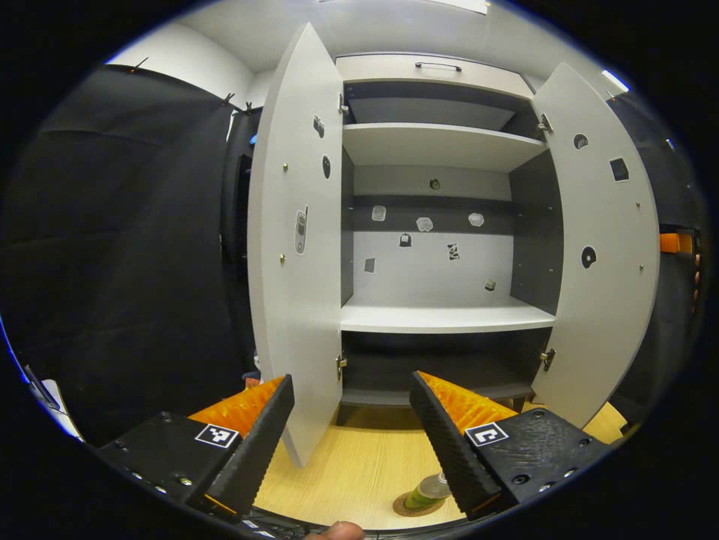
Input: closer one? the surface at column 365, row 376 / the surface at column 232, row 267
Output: the surface at column 365, row 376
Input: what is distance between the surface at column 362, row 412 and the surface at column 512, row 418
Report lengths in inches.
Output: 24.1 inches
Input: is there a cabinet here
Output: yes
